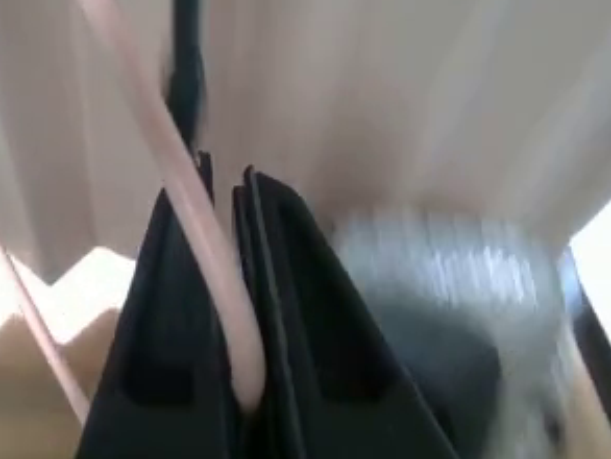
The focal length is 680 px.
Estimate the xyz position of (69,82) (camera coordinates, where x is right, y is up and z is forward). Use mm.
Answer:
(-277, 174, 769)

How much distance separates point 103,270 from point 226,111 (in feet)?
1.328

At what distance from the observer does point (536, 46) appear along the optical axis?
3.167 feet

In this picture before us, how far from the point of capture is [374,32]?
2.794 feet

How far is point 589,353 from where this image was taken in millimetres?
1302

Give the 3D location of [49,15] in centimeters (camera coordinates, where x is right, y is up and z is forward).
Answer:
(-27.0, 22.7, 68.4)

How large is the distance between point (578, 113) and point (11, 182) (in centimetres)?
78.7

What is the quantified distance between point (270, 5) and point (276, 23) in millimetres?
31

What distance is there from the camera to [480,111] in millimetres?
1037

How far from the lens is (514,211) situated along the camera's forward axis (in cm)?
117.9

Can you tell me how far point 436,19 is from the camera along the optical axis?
34.24 inches

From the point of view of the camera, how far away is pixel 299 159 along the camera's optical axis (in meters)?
1.013

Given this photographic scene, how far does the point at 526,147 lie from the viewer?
43.84 inches

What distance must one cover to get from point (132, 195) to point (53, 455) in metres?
0.452

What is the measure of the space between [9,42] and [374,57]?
1.465ft

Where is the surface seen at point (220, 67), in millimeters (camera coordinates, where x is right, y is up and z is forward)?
(-104, 195, 818)

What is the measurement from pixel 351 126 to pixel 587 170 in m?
0.371

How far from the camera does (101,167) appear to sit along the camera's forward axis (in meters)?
0.911
